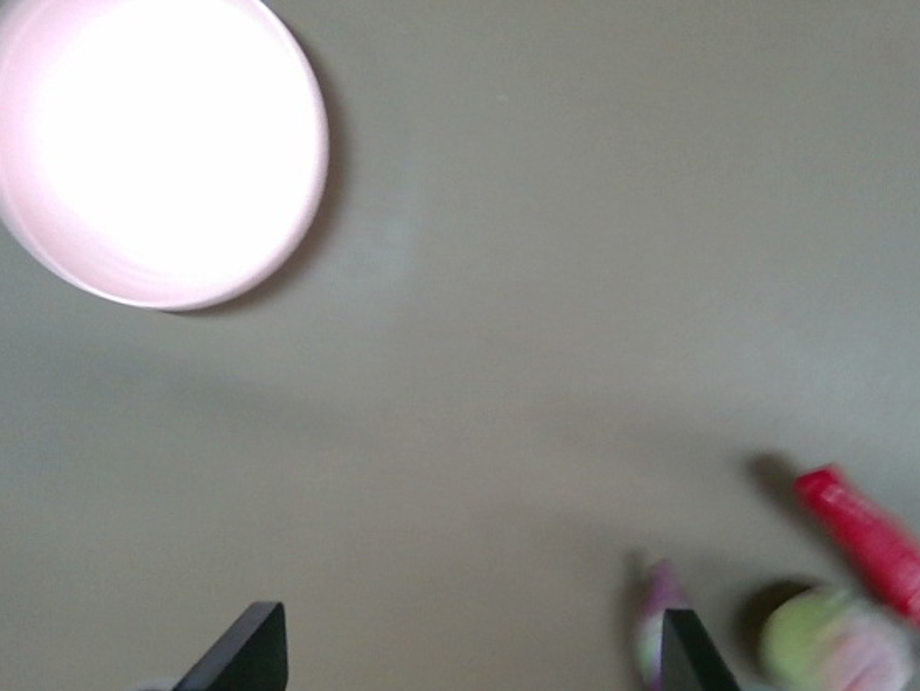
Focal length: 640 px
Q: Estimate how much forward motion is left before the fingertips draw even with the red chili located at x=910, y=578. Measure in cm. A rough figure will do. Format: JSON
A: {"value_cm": 21}
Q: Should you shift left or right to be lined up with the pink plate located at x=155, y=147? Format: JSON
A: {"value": "left"}
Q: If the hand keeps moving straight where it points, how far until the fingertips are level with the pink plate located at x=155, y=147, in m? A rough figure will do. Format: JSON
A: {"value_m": 0.24}
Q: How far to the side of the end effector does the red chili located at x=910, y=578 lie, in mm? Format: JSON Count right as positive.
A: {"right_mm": 245}
